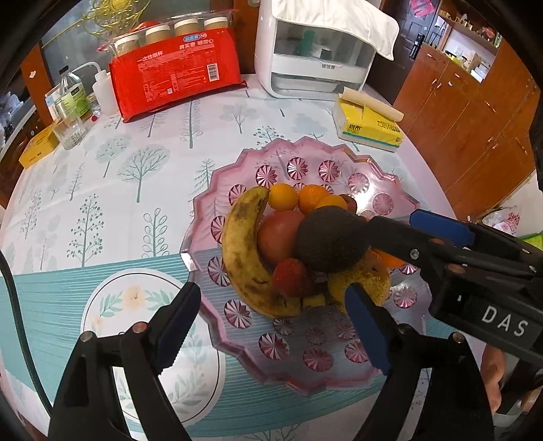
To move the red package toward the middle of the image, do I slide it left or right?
Right
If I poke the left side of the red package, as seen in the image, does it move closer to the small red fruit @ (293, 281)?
Yes
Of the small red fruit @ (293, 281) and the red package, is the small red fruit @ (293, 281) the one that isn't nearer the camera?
No
